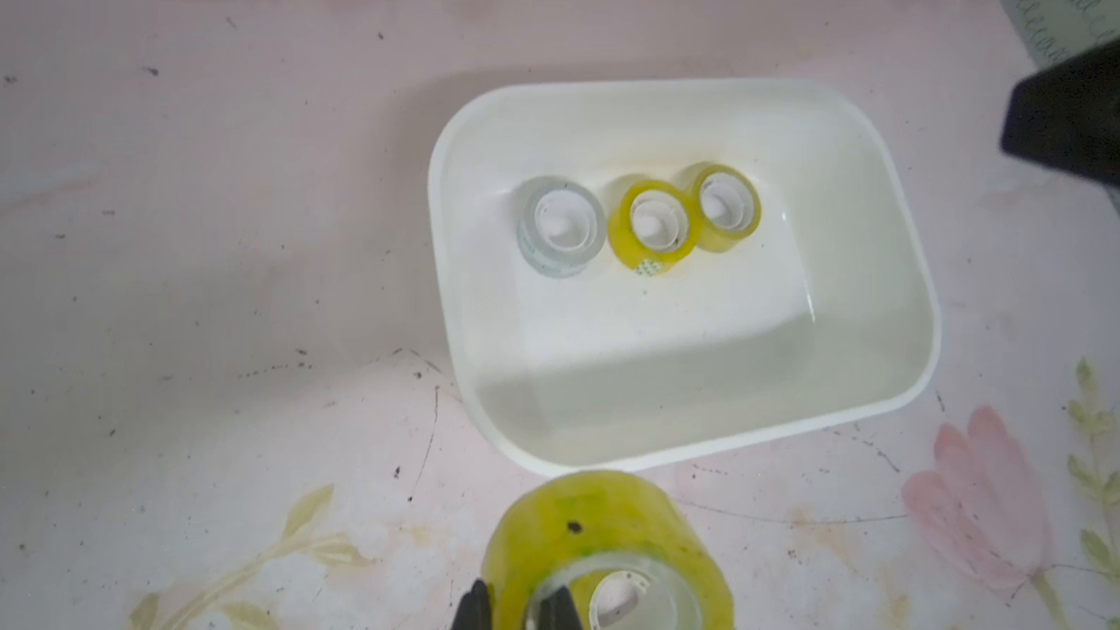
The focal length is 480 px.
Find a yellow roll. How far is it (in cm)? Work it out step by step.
Pixel: (655, 200)
Edge pixels: (626, 264), (681, 191)
Size in the image = sqrt((681 - 626)**2 + (264 - 191)**2) = 91 px
Physical size ~ 5.4 cm
Depth = focal length * physical size / size in the image = 480 * 5.4 / 91 = 28.5 cm
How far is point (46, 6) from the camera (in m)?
0.245
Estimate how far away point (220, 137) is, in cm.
25.0
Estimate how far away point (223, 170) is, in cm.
24.7
